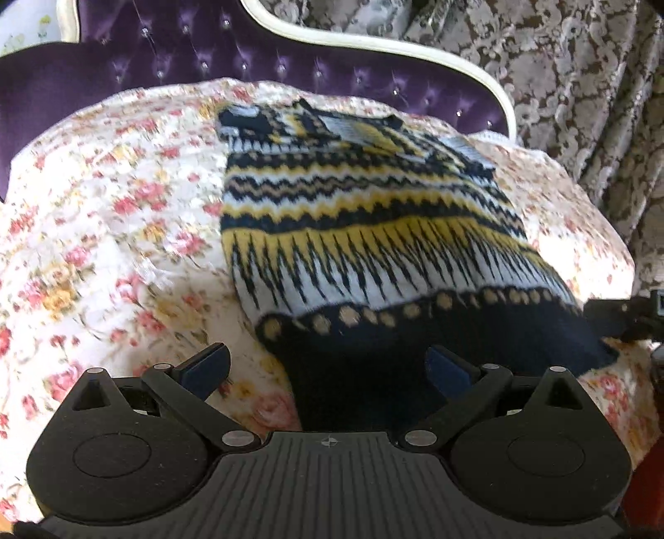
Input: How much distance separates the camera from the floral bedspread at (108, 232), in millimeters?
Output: Somewhere near 175 millimeters.
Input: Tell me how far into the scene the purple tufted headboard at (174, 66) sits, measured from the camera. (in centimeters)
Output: I'd estimate 52.2 centimeters.
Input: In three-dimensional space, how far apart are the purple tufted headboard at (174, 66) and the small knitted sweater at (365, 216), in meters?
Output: Estimated: 0.643 meters.
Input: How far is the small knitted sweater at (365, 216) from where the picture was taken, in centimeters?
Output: About 23.3 centimeters.
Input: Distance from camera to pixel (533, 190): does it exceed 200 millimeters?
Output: yes
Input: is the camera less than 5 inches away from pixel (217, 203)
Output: no
